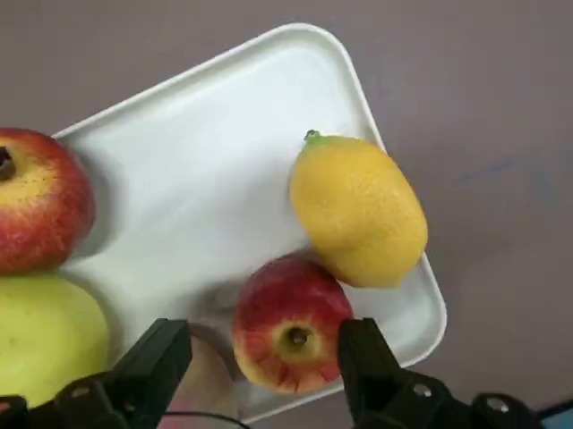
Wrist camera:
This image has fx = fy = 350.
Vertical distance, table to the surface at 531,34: 0 mm
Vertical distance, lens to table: 218 mm
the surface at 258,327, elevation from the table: 57 mm
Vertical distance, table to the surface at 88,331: 36 mm
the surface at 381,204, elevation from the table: 61 mm
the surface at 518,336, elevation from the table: 0 mm
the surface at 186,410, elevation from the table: 55 mm
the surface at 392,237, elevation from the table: 60 mm
